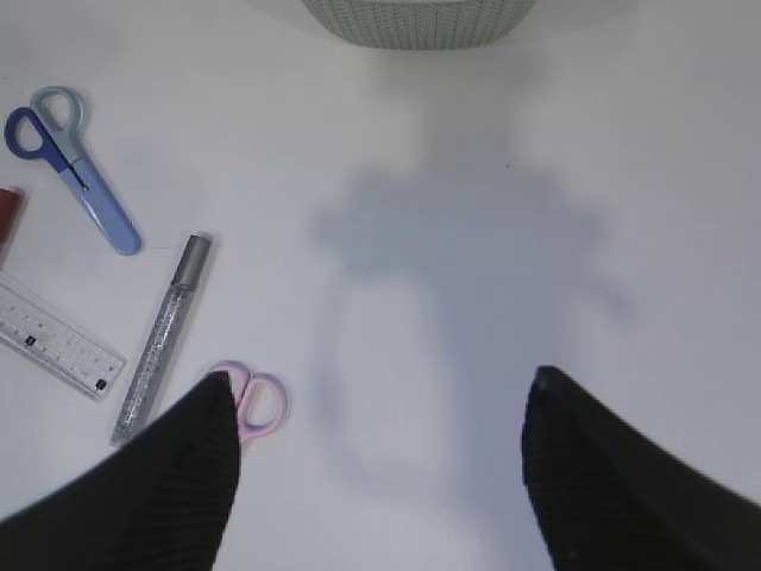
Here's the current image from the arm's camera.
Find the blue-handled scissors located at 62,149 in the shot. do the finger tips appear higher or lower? lower
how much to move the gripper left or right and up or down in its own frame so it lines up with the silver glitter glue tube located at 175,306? left: 0.116 m, then down: 0.094 m
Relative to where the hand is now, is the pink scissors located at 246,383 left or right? left
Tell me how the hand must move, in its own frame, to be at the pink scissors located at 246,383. left: 0.074 m, then down: 0.135 m, then forward: 0.188 m
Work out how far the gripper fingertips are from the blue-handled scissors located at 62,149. 0.332 m
